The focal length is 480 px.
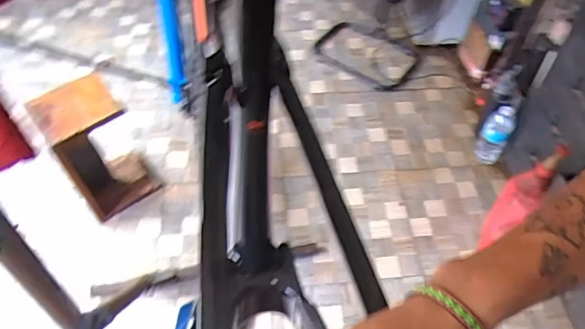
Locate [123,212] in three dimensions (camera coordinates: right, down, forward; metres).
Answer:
(-0.524, 0.149, 1.530)

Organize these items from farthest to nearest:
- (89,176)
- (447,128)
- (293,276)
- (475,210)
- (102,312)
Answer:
(447,128) → (475,210) → (89,176) → (102,312) → (293,276)

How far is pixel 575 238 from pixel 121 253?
4.538ft

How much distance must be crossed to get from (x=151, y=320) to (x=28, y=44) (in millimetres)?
1187

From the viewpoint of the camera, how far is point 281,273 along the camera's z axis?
55.8cm

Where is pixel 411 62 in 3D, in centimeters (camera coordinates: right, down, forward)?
(52.2, -44.7, 207.4)

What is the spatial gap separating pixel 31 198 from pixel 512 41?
1642 mm

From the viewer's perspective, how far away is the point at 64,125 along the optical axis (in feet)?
4.01

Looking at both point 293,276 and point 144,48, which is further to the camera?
point 144,48

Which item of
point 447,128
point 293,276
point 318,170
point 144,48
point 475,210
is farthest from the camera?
point 144,48

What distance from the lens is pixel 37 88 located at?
6.127 feet

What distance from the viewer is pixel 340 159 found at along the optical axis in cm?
171.6

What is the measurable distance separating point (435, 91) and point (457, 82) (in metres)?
0.12

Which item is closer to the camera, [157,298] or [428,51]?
[157,298]

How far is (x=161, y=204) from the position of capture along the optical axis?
5.111 feet

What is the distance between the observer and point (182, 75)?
3.484 ft

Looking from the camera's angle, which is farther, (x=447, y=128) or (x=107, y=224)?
(x=447, y=128)

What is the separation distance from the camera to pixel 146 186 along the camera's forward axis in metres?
1.59

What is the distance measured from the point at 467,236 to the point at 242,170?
123.9 centimetres

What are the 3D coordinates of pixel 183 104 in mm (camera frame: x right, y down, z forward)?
(-252, -139, 1129)

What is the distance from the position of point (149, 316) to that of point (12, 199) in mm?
509

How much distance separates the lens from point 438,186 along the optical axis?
166.9 cm

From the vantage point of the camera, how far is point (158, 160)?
5.511ft
